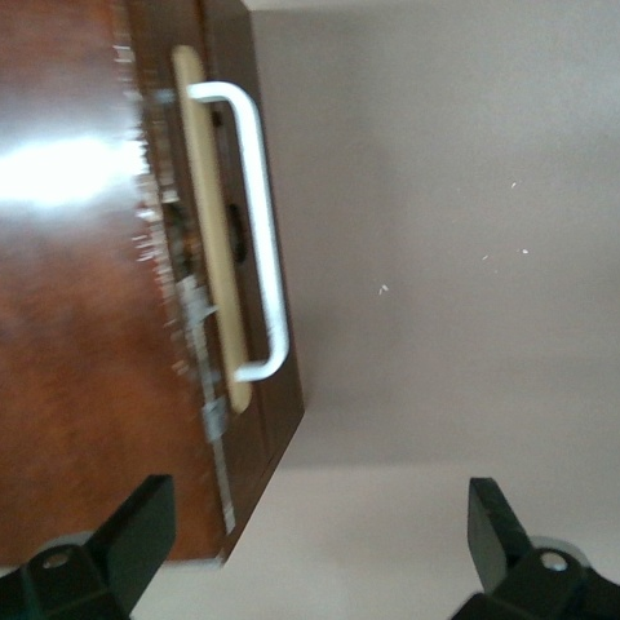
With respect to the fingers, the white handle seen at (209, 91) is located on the left.
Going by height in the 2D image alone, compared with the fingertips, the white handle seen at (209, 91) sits higher.
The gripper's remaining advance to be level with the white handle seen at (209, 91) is 0.119 metres.
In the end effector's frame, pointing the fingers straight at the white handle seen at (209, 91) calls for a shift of 0.067 metres to the left and 0.173 metres up.
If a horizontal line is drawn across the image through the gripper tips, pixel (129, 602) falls below it.
